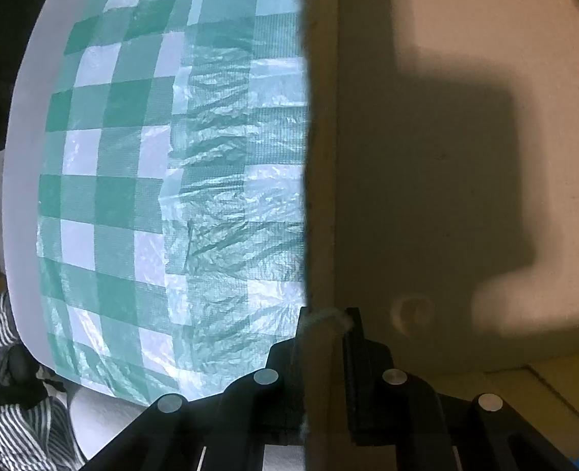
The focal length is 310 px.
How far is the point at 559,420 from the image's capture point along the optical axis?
85 mm

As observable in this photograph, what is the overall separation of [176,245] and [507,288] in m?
0.182

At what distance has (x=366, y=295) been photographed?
149mm

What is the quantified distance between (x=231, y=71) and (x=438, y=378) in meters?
0.201

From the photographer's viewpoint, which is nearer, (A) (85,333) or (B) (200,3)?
(B) (200,3)

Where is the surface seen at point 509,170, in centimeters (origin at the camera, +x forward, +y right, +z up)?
(13.1, 11.4, 3.4)

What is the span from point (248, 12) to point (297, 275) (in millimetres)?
148

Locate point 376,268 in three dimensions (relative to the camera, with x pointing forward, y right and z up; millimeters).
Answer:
(147, 42, -16)

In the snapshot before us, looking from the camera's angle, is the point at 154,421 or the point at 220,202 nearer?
the point at 154,421

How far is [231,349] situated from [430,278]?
113mm

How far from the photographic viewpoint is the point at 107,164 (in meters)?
0.164

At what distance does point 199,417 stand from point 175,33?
19.0 centimetres

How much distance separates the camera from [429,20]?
12.8 centimetres

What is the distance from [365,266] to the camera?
0.147 meters

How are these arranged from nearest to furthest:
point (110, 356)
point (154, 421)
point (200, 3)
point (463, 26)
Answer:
point (154, 421) < point (463, 26) < point (200, 3) < point (110, 356)

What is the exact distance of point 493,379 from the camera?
136 mm

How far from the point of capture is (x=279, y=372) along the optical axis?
82mm

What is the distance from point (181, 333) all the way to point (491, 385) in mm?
177

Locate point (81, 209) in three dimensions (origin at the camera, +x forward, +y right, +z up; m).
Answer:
(0.171, -0.136, 0.016)

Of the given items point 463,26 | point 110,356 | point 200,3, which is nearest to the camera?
point 463,26

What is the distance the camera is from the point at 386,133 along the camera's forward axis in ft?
0.456

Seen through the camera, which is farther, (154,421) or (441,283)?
(441,283)

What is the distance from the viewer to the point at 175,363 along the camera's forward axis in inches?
6.76
